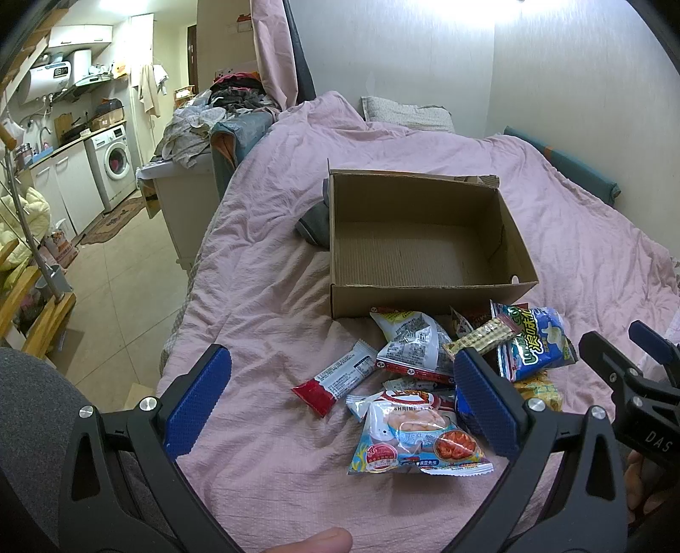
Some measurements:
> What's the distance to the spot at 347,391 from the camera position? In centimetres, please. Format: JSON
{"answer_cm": 24.6}
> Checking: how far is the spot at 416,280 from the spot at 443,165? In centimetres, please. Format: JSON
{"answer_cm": 62.9}
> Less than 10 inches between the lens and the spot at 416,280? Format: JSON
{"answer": false}
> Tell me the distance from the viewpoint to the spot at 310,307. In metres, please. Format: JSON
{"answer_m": 0.345}
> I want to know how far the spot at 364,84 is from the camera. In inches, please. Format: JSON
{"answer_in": 53.8}
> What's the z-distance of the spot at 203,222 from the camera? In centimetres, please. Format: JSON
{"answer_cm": 84.5}
